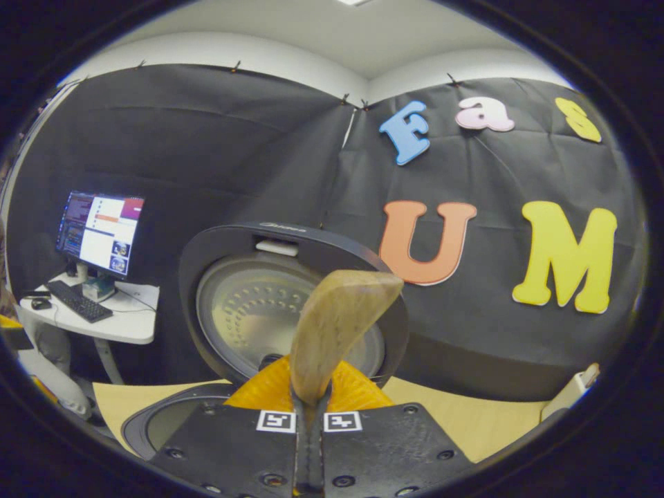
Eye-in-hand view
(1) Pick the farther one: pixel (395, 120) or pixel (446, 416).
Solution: pixel (395, 120)
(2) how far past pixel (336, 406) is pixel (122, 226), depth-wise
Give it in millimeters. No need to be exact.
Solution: approx. 429mm
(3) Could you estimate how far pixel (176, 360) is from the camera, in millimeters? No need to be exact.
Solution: approx. 806mm
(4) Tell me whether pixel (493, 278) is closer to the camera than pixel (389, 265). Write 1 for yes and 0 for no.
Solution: 1
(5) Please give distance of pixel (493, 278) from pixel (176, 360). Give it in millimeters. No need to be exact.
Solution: approx. 1382mm
